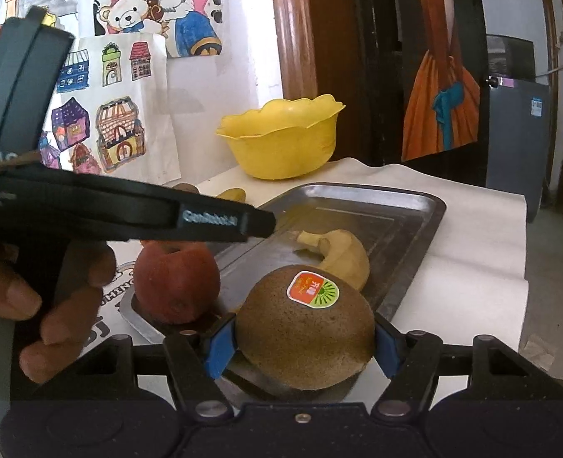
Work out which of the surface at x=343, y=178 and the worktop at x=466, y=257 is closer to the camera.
the worktop at x=466, y=257

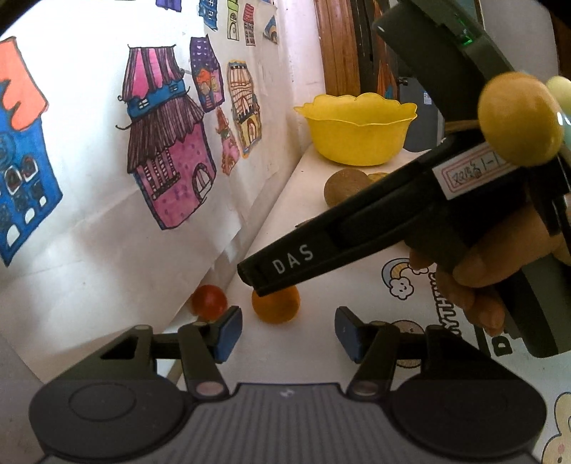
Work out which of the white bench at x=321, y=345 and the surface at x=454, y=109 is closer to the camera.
the surface at x=454, y=109

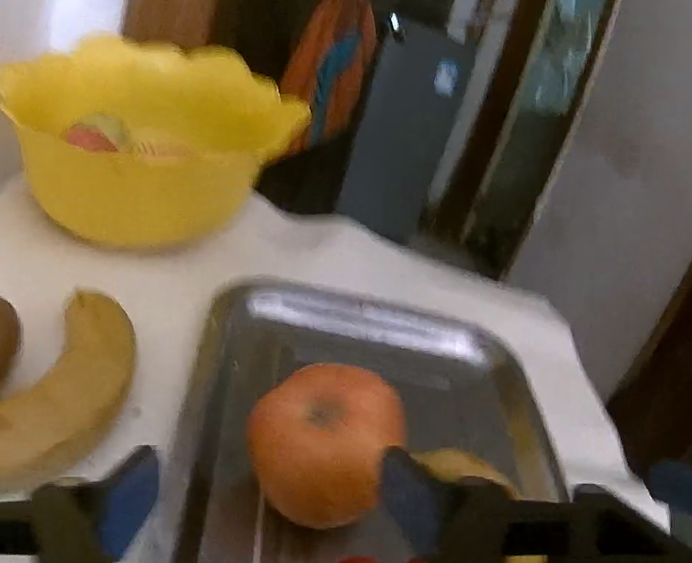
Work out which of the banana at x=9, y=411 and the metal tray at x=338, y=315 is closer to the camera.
the banana

